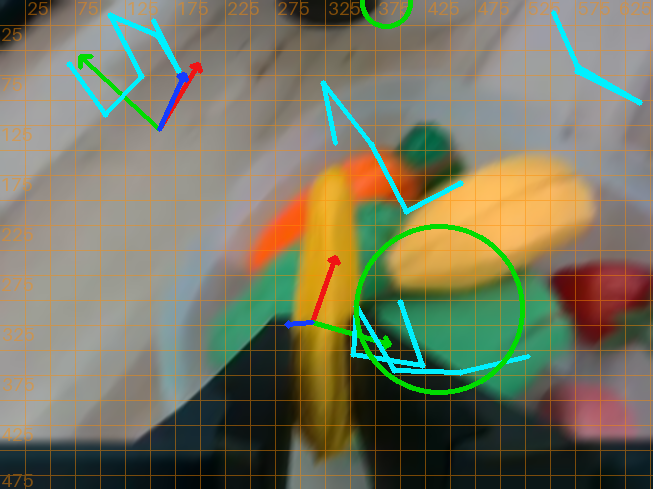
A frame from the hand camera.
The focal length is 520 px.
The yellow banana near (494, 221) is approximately 1.2 inches in width.
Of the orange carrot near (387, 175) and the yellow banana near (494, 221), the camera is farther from the orange carrot.
